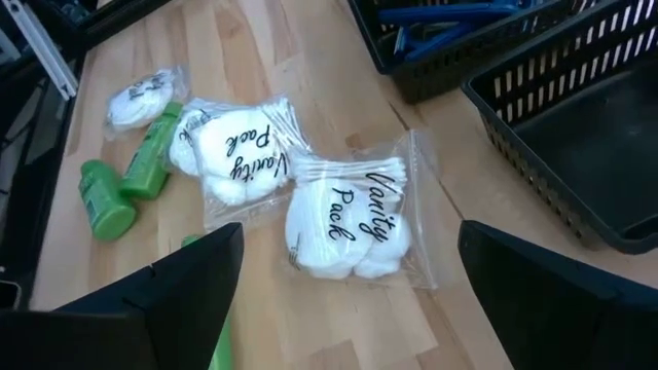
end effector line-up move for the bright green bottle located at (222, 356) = left by 7.1 centimeters and down by 10.6 centimeters
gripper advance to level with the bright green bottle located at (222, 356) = 4.9 centimeters
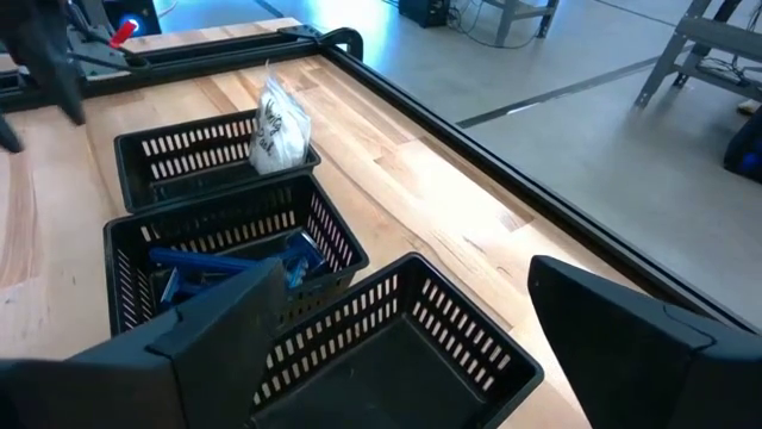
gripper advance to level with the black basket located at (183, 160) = 27.8 centimeters
